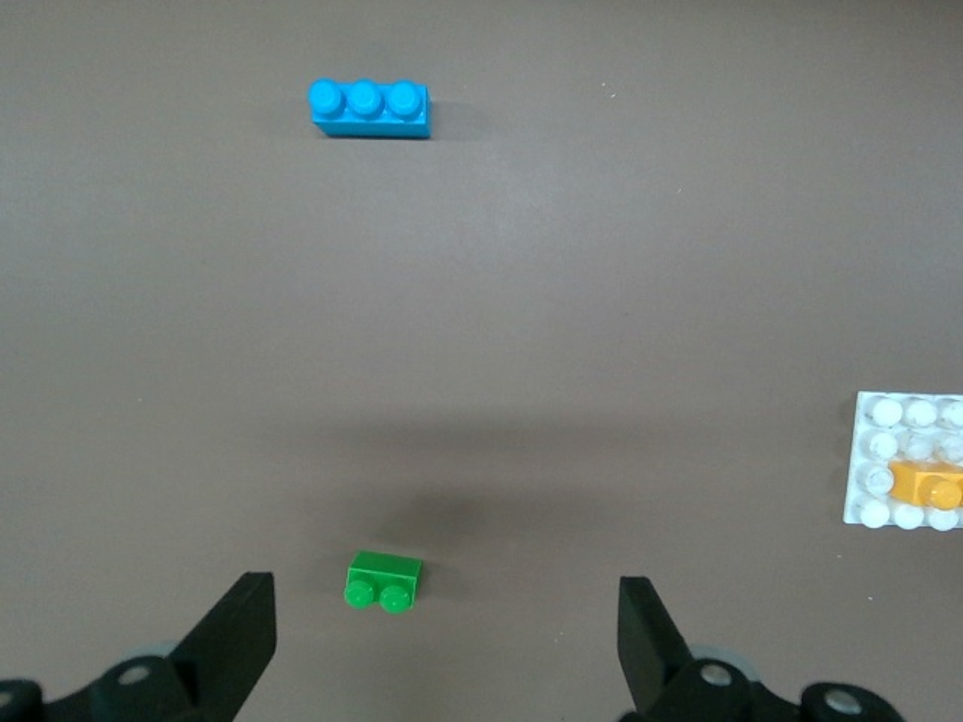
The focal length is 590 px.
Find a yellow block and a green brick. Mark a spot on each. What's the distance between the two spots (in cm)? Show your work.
Yellow block: pixel (926, 486), depth: about 50.5 cm
Green brick: pixel (381, 581), depth: about 51.7 cm
Difference in the image plane: about 48.5 cm
Depth difference = 51.7 - 50.5 = 1.2 cm
Total distance = sqrt(difference in the image plane^2 + depth difference^2) = sqrt(48.5^2 + 1.2^2) = 48.5 cm
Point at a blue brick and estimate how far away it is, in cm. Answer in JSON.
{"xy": [369, 106], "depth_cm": 46.0}
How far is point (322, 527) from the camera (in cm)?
55.6
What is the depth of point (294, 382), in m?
0.54
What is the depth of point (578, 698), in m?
0.58
